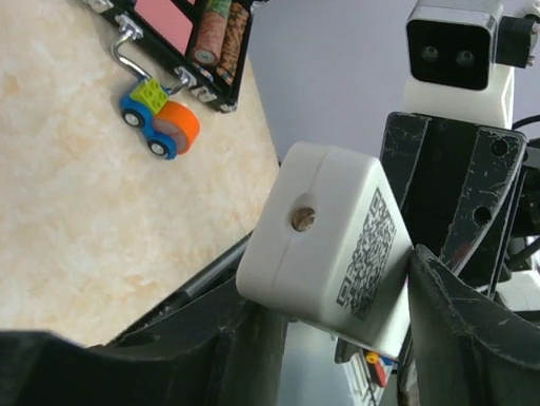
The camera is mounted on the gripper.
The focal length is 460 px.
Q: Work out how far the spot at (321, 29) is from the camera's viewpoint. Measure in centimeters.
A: It's 78.3 centimeters away.
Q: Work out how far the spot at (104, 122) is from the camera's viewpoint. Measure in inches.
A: That's 21.8 inches.
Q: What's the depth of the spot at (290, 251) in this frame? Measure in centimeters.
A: The depth is 8.8 centimeters.
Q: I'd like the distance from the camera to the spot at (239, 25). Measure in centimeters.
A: It's 73.0 centimeters away.
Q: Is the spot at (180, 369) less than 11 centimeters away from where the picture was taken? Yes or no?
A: Yes
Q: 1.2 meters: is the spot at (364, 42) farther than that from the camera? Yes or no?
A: No
